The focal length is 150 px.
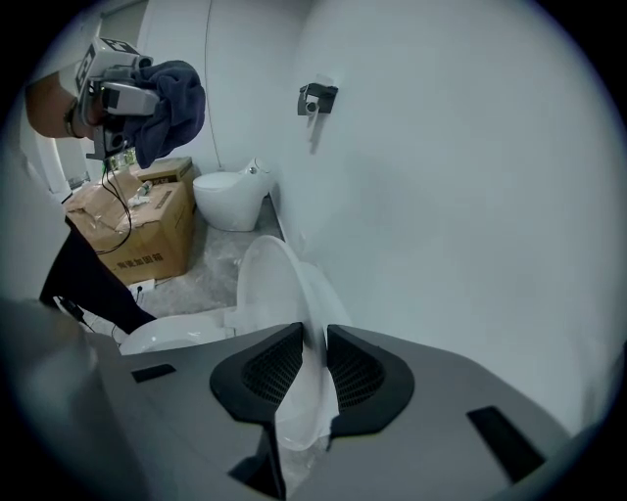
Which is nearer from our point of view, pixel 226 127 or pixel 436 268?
pixel 436 268

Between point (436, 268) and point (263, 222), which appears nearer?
point (436, 268)

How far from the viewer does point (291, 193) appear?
963mm

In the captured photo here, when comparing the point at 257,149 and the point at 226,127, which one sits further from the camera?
the point at 257,149

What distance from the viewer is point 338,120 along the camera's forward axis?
0.423m

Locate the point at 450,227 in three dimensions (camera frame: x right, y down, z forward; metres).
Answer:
(0.230, -0.044, 0.201)

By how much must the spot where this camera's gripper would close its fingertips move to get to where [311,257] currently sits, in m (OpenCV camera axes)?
(-0.020, -0.028, 0.654)

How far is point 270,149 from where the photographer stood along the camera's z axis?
1.306 m

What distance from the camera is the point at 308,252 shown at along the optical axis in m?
0.786

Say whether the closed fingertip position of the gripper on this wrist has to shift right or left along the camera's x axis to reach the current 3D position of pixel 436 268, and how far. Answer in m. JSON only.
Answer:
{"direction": "right", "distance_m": 0.231}

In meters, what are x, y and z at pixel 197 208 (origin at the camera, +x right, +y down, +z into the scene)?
(-1.171, -0.437, 1.193)

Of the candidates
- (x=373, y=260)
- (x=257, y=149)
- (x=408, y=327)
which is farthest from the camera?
(x=257, y=149)

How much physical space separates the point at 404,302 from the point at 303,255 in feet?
2.076

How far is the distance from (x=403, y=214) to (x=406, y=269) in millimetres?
119

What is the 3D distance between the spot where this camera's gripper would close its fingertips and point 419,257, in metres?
0.268

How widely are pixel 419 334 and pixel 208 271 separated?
3.910 ft

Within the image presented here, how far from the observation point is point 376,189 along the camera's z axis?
341 millimetres

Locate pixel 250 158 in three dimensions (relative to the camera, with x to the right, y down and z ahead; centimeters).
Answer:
(-68.7, -99.4, 130.8)

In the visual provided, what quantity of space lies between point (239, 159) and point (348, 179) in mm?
1438

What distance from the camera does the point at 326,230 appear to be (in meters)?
0.592

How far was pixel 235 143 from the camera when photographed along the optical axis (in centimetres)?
114.8

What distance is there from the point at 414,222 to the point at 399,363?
0.286m

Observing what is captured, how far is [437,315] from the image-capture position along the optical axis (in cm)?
22.5

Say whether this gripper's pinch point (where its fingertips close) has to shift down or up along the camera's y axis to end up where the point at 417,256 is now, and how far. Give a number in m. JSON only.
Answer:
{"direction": "up", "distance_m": 0.046}

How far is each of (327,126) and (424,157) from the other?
17.84 inches

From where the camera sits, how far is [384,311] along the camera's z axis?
35.1cm

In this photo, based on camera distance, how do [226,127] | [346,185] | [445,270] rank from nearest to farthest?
1. [445,270]
2. [346,185]
3. [226,127]
